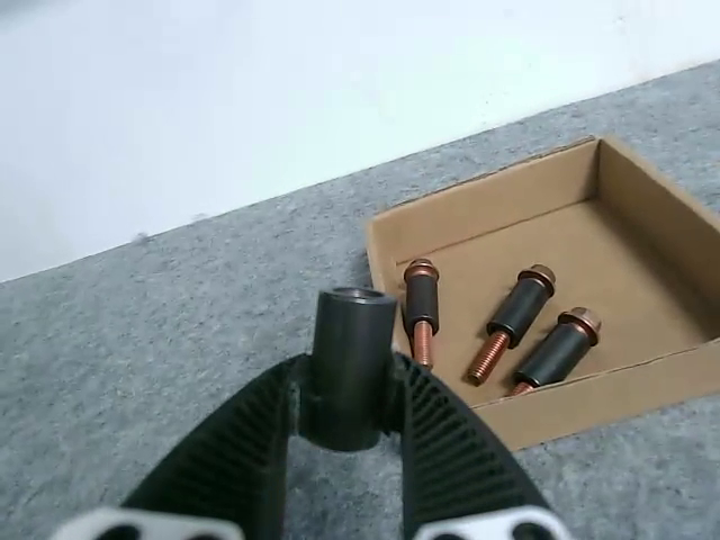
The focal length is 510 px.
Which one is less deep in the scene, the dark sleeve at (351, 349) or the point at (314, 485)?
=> the dark sleeve at (351, 349)
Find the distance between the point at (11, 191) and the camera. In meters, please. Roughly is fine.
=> 0.45 meters
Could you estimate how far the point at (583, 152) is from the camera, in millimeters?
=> 299 millimeters
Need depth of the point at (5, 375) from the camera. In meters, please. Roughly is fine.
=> 0.38 meters
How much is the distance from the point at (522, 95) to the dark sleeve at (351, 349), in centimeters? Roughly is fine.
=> 37 centimeters
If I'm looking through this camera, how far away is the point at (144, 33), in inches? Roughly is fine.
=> 15 inches
